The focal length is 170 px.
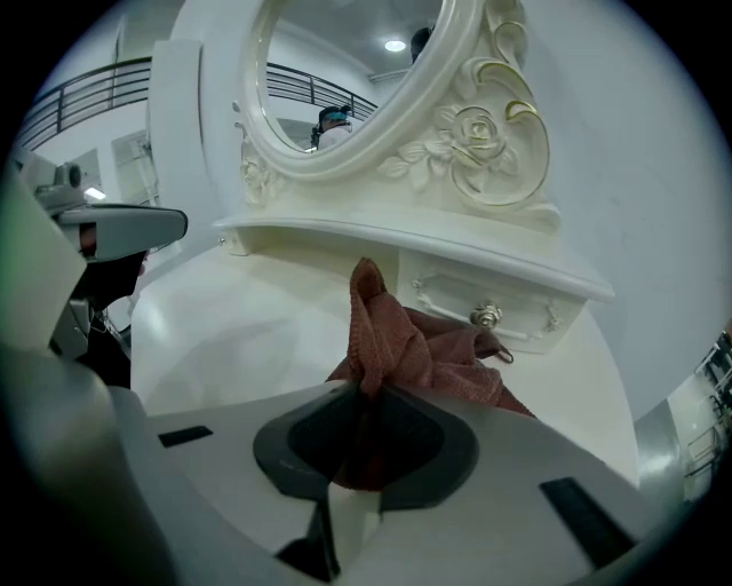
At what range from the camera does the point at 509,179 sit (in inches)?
5.96

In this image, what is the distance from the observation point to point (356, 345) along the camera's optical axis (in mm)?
98

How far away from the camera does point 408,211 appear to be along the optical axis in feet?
0.69

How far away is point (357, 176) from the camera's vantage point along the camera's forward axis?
22.6 cm

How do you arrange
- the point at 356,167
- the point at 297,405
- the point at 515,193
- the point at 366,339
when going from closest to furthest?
the point at 297,405
the point at 366,339
the point at 515,193
the point at 356,167

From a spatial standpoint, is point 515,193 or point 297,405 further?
point 515,193

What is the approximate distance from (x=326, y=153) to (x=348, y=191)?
69mm

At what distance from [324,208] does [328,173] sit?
62mm

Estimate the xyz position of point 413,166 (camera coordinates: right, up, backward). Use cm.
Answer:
(5.5, 15.7, -18.1)

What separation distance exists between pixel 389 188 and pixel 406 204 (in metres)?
0.03

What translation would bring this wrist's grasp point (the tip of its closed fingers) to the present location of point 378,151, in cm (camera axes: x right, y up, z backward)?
(2.0, 24.1, -8.4)

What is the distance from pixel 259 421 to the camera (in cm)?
5.2

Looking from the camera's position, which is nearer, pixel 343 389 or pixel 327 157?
pixel 343 389

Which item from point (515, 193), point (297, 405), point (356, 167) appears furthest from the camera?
point (356, 167)

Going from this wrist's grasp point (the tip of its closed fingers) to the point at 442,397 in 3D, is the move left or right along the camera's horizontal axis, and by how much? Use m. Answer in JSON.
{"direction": "right", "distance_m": 0.044}

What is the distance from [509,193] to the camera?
159 millimetres

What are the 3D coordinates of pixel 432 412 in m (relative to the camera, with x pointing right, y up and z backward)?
(0.028, -0.052, -0.065)

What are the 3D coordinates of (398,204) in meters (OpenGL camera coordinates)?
(0.041, 0.121, -0.217)

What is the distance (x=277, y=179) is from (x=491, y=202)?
15.27 inches

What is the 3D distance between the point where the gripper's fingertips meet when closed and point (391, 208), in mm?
211

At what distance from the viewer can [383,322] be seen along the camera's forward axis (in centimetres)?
11.1

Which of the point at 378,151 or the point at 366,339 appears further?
the point at 378,151

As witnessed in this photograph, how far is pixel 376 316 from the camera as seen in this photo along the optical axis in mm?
113

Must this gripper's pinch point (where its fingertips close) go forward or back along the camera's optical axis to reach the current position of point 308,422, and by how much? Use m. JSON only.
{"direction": "back", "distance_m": 0.047}

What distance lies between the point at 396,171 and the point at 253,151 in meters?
0.37

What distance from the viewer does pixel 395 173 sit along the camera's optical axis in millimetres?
196
